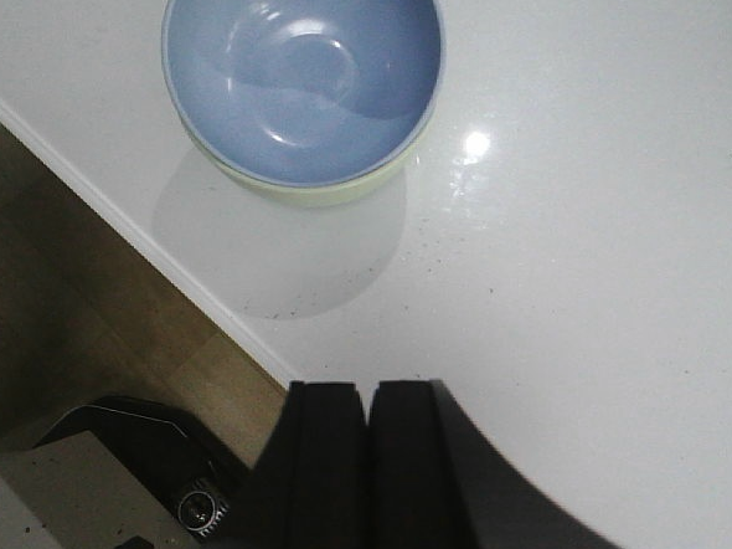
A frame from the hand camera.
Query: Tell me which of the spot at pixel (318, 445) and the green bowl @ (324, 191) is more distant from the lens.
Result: The green bowl @ (324, 191)
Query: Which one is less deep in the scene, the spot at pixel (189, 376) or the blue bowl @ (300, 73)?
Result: The blue bowl @ (300, 73)
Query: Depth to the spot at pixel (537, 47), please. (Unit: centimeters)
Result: 38.9 centimeters
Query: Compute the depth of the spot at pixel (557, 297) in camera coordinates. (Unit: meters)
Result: 0.334 meters
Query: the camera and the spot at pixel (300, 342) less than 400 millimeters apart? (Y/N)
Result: Y
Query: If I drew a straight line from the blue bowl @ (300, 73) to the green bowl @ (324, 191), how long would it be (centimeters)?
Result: 9.8 centimeters
